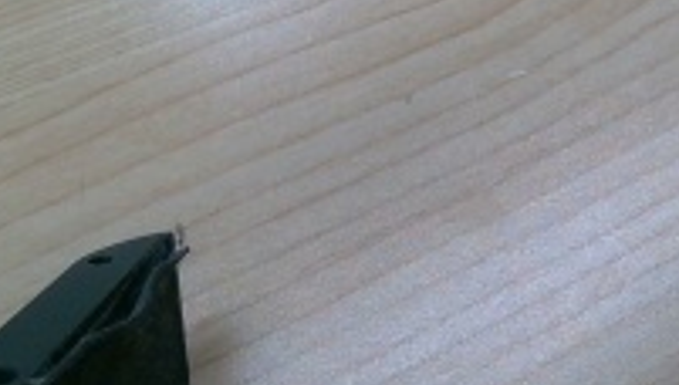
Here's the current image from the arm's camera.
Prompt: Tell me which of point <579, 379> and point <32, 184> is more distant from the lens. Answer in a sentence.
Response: It's point <32, 184>.

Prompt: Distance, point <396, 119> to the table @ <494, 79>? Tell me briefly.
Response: Around 0.9 in, point to point.

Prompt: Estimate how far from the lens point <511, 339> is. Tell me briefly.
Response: Looks like 5.1 in.

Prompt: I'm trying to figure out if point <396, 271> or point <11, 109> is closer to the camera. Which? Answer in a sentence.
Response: Point <396, 271> sits closer.

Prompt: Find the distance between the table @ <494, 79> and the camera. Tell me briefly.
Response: Maybe 6.3 in.

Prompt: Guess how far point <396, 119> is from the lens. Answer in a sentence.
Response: The camera is 6.1 in from point <396, 119>.

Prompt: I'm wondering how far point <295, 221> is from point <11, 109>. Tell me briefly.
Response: 2.7 in or so.

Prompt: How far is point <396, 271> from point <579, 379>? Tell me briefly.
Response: Just about 1.5 in.

